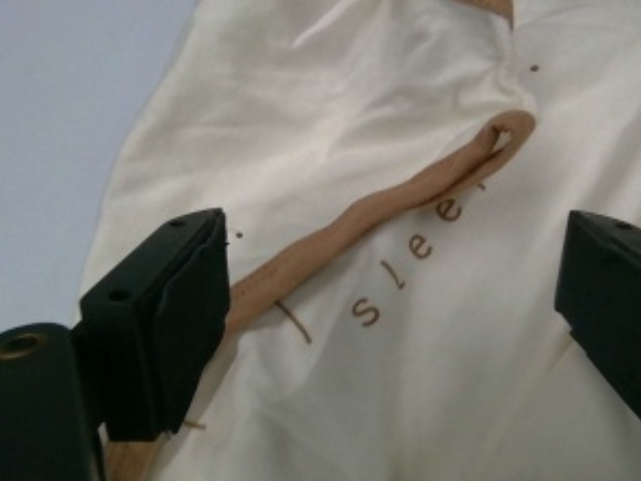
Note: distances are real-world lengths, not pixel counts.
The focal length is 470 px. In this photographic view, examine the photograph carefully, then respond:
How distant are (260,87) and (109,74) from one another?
7.7 centimetres

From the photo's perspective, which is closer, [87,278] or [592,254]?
[592,254]

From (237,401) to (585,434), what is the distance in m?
0.08

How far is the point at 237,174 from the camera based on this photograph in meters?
0.16

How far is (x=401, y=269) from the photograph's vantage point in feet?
0.41

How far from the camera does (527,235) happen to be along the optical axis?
123 mm

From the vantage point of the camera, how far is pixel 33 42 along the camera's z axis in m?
0.22

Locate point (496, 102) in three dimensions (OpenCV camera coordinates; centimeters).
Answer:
(5.4, -4.2, 13.8)

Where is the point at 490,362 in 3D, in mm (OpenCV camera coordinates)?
(41, 29, 109)

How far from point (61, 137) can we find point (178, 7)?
0.244 ft

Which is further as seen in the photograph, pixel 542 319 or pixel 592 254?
pixel 542 319

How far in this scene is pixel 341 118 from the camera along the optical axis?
0.16m

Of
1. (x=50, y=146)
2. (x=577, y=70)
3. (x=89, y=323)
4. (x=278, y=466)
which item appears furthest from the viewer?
(x=50, y=146)

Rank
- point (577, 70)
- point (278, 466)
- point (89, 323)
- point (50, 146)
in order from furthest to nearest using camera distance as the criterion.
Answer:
point (50, 146) > point (577, 70) > point (278, 466) > point (89, 323)

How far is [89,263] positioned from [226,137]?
61 millimetres

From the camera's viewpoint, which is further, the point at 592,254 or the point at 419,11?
the point at 419,11

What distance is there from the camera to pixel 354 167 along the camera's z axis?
14.9 centimetres

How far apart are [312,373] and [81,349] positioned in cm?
5.8

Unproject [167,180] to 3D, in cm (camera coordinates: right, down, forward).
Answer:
(-5.2, -2.0, 16.5)

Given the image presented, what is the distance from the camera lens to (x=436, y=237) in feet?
0.42

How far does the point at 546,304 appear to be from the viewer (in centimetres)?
11.2

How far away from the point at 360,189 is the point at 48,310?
0.11 meters

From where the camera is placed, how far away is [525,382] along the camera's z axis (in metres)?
0.10
